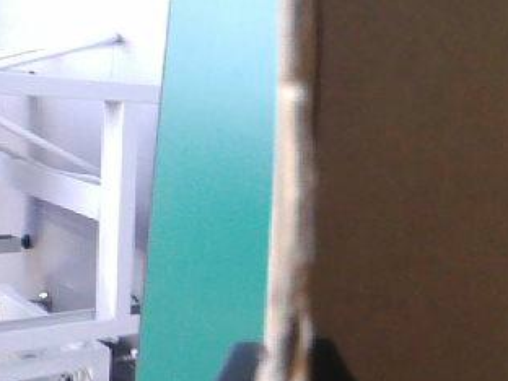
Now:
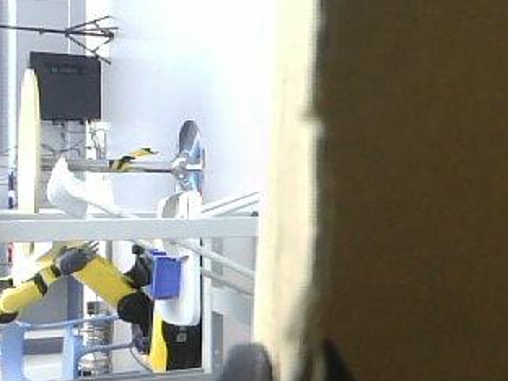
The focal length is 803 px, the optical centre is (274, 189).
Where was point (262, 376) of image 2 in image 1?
on the gripper
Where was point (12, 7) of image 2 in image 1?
out of view
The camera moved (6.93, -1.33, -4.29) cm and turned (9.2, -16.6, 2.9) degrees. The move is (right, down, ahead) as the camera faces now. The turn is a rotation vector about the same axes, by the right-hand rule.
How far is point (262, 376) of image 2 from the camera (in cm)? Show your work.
Same point in image 1: it moves with the camera, so can't triangulate
Estimated depth ≈ 10.3 cm
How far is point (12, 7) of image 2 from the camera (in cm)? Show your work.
Same point in image 1: out of view, so can't triangulate
Estimated depth ≈ 569.7 cm
